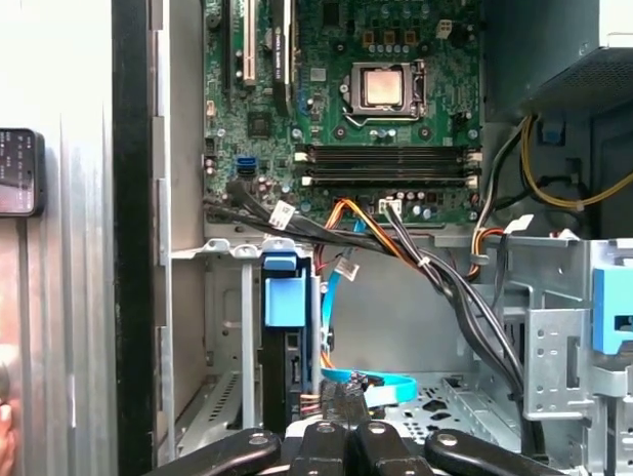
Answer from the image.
In the depth comparison of point (188,356) and point (473,140), the closer one is point (188,356).
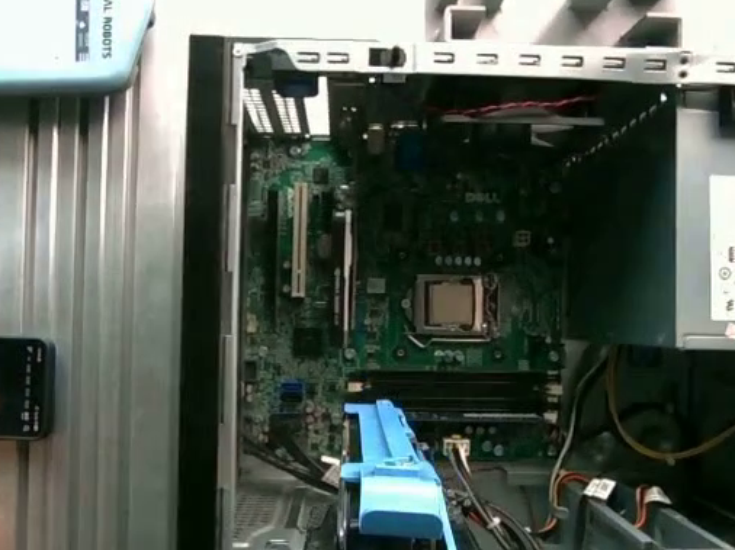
In the depth comparison of point (485,330) and point (185,298), the closer one is point (185,298).
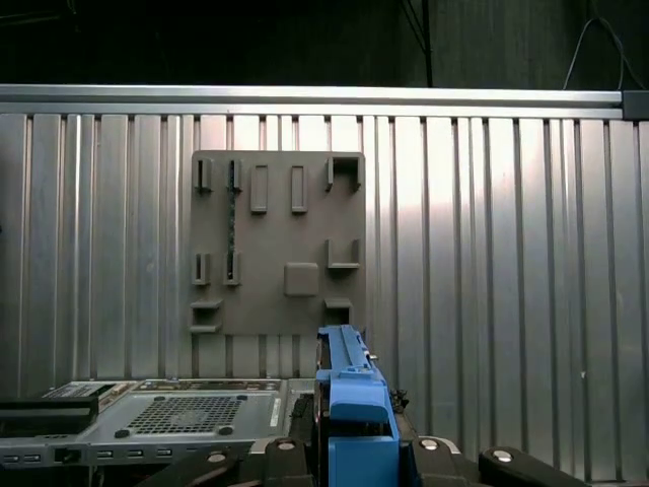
In the depth comparison of point (439,296) and point (339,383), the closer one is point (339,383).
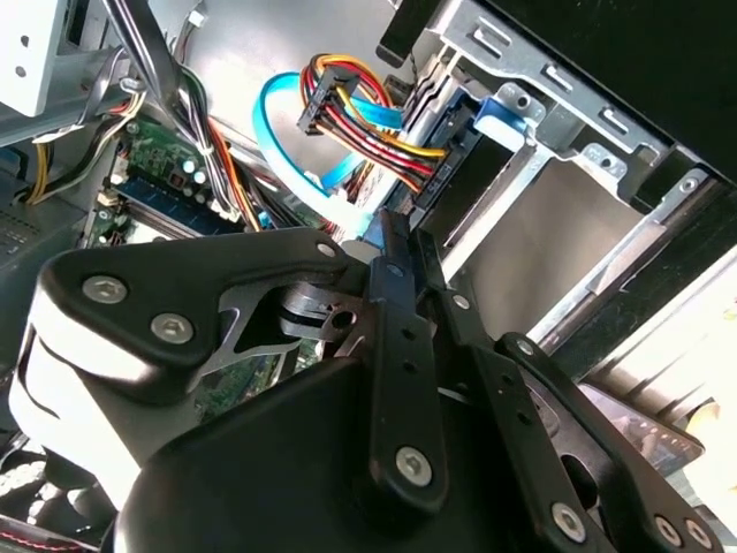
In the depth comparison of point (413,192) and point (527,498), the closer one is point (527,498).
